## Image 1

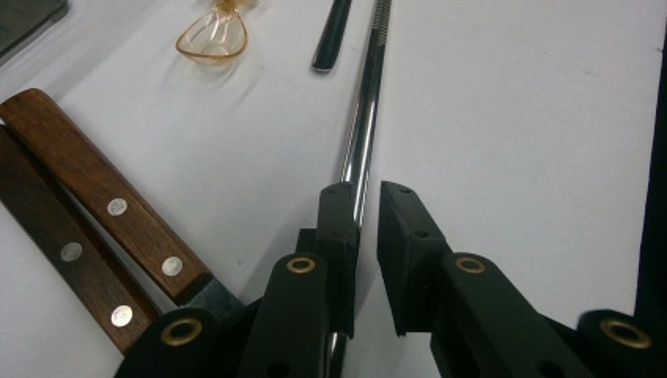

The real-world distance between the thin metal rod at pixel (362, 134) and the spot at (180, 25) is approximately 4 in.
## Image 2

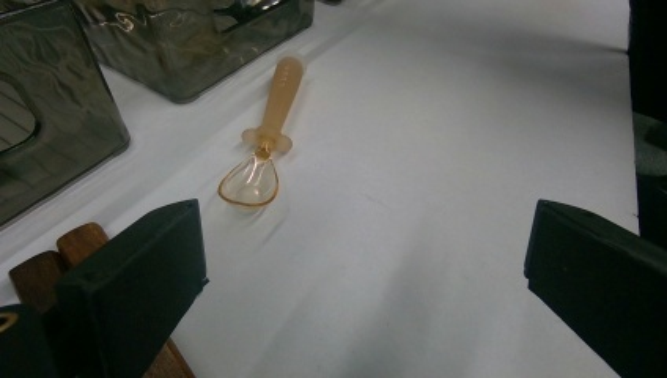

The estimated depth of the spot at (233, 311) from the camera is 5 in.
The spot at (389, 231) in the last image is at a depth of 7 in.
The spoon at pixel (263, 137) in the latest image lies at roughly 7 in from the camera.
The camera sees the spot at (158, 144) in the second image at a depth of 7 in.
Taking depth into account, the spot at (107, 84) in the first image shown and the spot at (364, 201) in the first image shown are 5 in apart.
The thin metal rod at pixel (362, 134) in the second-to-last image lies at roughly 5 in from the camera.
